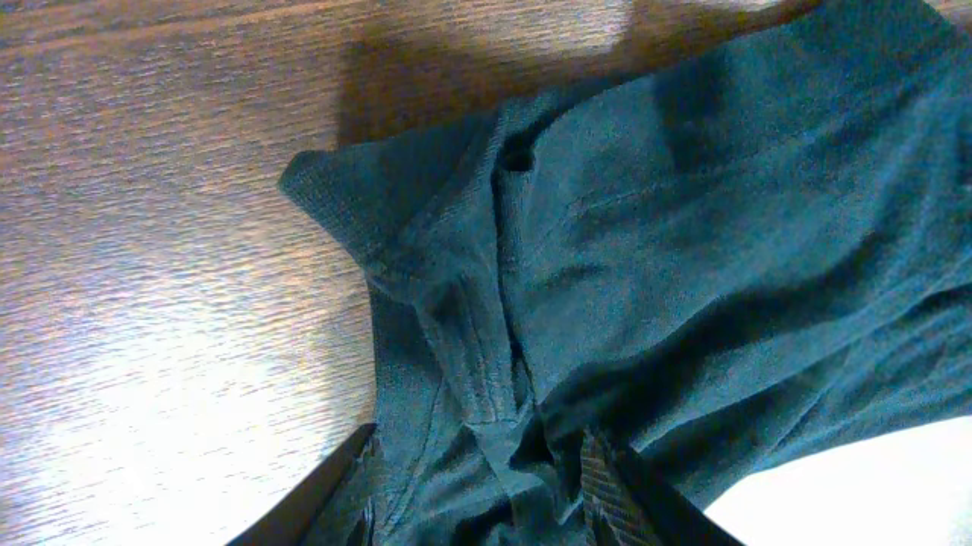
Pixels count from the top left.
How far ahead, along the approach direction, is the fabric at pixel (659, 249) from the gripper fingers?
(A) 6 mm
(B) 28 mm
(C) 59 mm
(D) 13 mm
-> C
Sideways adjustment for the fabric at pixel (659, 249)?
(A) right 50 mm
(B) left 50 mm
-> A
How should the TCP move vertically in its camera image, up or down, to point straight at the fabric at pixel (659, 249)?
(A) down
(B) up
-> B
